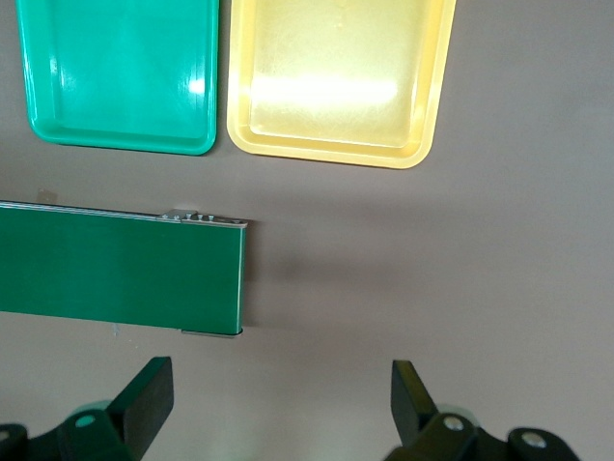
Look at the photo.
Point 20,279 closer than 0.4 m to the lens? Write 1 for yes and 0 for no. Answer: 0
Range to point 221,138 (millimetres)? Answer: 516 mm
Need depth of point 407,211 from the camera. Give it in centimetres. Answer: 52.6 cm
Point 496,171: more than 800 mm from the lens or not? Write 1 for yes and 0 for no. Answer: 0
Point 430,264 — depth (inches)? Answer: 21.4 in
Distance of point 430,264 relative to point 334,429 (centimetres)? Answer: 32.3 cm
